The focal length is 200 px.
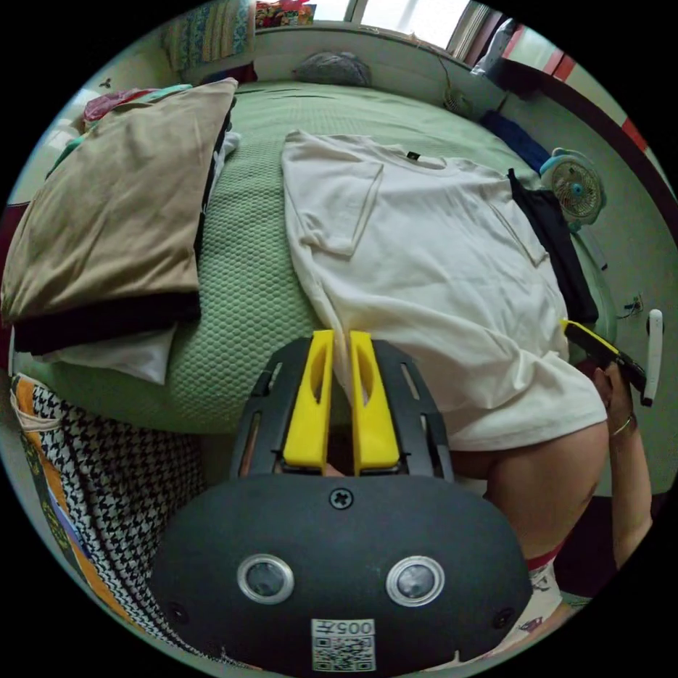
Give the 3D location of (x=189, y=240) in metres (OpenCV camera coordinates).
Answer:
(-0.144, -0.095, 0.152)

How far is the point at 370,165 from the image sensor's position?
246mm

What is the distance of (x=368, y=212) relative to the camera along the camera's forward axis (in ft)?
0.729

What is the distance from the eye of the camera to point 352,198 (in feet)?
0.725

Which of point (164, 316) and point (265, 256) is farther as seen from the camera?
point (265, 256)

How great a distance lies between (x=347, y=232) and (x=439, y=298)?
127 mm

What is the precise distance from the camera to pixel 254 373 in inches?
7.17

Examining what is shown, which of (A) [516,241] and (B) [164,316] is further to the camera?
(A) [516,241]

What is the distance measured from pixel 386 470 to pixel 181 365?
0.205 m

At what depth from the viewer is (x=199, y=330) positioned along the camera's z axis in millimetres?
175

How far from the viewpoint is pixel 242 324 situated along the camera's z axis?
183 mm

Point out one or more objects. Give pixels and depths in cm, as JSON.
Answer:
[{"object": "green bed", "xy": [248, 281], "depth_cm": 19.1}]

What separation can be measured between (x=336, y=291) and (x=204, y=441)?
0.685 m

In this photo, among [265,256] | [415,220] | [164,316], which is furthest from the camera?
[415,220]

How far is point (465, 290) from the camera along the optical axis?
212 millimetres

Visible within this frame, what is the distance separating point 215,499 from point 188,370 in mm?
169

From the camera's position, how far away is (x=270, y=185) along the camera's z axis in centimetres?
21.2

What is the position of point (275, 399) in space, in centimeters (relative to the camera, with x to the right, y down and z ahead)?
(-2.6, 2.5, 8.0)
